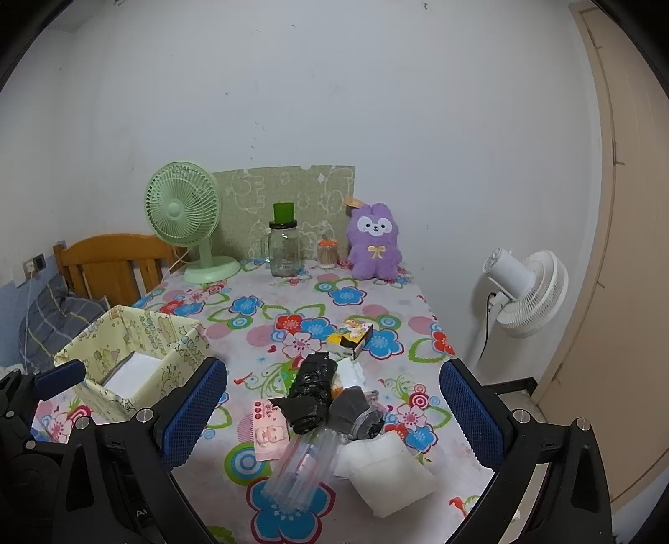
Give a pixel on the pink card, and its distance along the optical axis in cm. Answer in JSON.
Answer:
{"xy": [270, 431], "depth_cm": 25.1}

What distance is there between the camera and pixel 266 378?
34.1 cm

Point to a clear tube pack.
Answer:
[303,469]

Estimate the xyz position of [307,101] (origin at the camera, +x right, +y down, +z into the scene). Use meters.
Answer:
(-0.069, -0.522, 0.590)

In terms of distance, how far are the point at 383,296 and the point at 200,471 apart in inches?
19.12

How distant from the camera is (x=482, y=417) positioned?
6.7 cm

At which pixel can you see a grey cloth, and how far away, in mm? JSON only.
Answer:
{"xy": [356, 412], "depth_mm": 245}

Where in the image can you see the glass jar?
[284,251]

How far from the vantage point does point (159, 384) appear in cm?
20.8

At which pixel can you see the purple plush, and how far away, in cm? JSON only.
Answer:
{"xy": [374, 243], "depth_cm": 63.6}

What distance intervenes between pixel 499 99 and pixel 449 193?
1.324 feet

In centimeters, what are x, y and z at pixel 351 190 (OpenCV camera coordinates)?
(5.3, -27.6, 70.3)

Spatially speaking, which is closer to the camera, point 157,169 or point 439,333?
point 439,333

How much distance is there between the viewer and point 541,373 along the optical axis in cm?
101.2

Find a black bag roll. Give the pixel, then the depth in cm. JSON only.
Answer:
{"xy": [312, 391], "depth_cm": 26.0}

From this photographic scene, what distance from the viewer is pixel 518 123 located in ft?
1.829

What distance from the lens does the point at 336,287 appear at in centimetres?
60.9

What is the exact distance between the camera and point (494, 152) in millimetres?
617

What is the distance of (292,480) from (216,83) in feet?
3.081

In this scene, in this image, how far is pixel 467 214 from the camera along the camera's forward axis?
0.712 metres

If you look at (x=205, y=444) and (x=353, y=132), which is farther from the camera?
(x=353, y=132)

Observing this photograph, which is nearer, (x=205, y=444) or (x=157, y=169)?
(x=205, y=444)

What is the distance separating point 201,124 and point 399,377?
0.852 m
